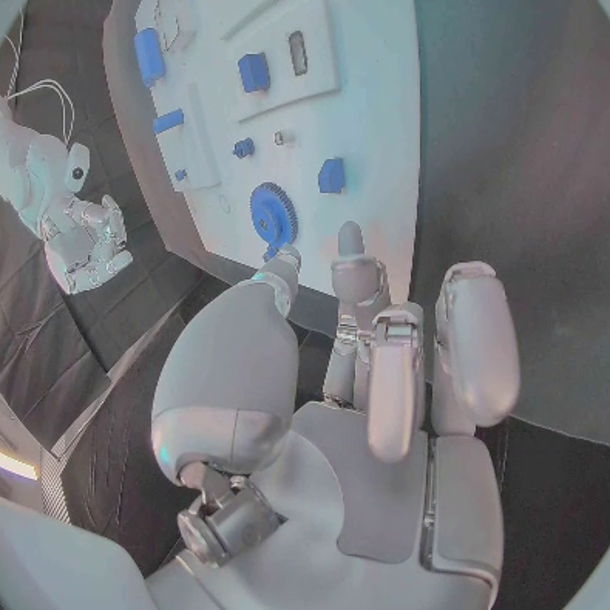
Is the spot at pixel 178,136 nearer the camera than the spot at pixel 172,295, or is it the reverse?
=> the spot at pixel 178,136
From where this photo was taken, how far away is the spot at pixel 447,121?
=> 8.7 cm
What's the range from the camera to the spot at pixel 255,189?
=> 20.3 cm
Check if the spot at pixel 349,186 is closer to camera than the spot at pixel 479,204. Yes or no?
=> no
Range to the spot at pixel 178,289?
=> 129.7 cm
